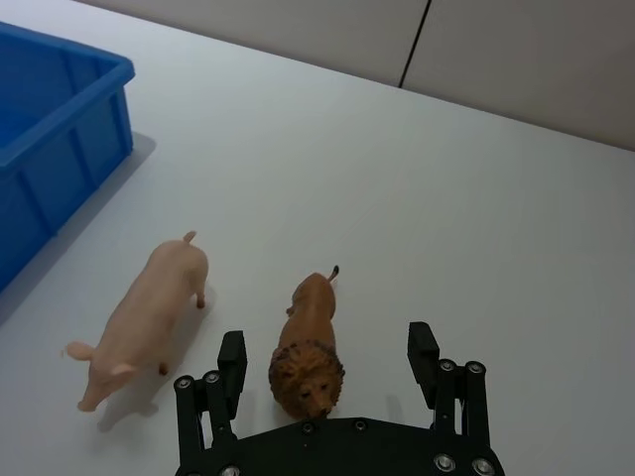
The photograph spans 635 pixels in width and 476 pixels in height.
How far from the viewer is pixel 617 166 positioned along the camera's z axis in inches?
17.28

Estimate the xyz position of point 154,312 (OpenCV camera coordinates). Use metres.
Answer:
(-0.075, 0.035, 0.182)

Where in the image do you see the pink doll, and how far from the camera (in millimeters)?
(150, 317), 180 millimeters

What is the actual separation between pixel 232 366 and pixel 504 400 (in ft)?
0.552

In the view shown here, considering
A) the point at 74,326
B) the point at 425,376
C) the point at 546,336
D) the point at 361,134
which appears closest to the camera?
the point at 425,376

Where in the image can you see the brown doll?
(310, 342)

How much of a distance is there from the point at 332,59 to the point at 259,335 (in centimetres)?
38.4

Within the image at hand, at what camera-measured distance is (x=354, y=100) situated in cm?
43.8

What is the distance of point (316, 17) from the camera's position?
0.457 metres

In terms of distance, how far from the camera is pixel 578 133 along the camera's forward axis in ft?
1.622

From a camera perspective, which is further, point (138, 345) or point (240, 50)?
point (240, 50)

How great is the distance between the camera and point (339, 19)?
1.487 ft

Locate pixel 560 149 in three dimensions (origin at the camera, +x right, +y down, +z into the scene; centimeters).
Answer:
(27.9, -10.2, 44.2)

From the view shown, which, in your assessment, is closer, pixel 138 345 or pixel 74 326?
pixel 138 345

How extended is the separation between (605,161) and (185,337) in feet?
1.582

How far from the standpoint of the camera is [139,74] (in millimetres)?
402

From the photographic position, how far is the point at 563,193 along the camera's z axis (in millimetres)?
387

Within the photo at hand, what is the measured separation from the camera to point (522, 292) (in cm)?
29.2

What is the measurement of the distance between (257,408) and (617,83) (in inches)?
20.51
